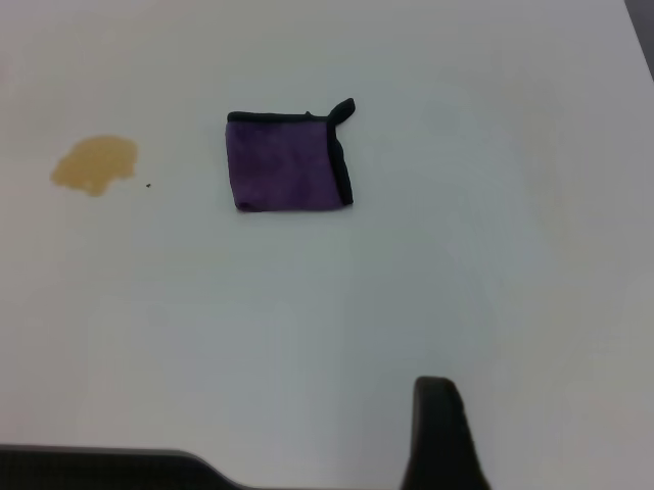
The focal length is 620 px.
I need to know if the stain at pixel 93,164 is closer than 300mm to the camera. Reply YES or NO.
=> NO
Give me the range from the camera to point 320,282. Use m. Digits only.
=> 0.540
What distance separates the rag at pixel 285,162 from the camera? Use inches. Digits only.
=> 23.5
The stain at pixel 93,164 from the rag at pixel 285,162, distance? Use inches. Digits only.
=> 7.3
